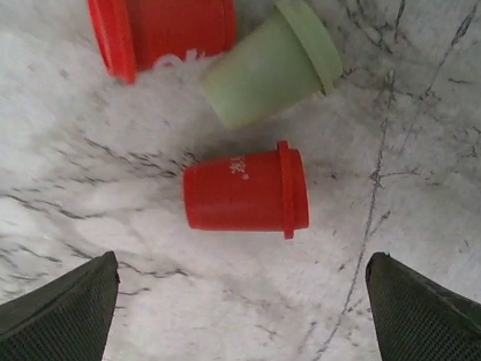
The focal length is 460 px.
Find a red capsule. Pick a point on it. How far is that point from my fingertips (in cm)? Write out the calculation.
Where the fingertips would meet: pixel (232, 268), depth ≈ 14.9 cm
Red capsule: pixel (245, 189), depth ≈ 15.9 cm
Forward = object depth - fingertip depth = 15.9 - 14.9 = 1.0 cm
Right of the fingertips ≈ 0.4 cm
Down from the fingertips ≈ -2.6 cm
Distance = √(forward² + right² + down²) = √(1.0² + 0.4² + (-2.6)²) = 2.8 cm
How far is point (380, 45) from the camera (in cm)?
18.2
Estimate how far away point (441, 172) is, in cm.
20.1
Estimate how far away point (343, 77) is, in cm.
18.3
